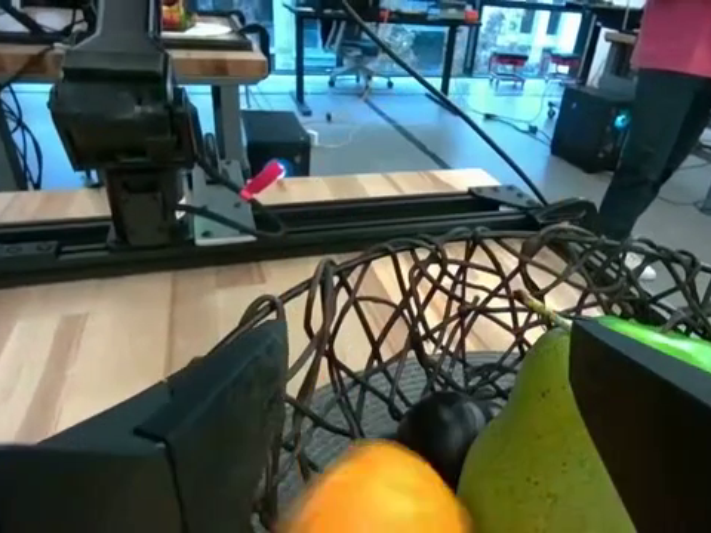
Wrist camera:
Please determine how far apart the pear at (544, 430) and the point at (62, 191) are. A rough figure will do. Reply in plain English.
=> Close to 538 millimetres.
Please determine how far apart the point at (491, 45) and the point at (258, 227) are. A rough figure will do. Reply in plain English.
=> Close to 4640 millimetres.
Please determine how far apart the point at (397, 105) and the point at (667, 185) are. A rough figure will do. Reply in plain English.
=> Close to 2208 millimetres.
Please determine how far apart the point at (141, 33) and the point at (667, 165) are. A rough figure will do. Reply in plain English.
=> Close to 1995 millimetres.
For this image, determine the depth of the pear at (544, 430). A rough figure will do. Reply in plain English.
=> Approximately 139 millimetres.
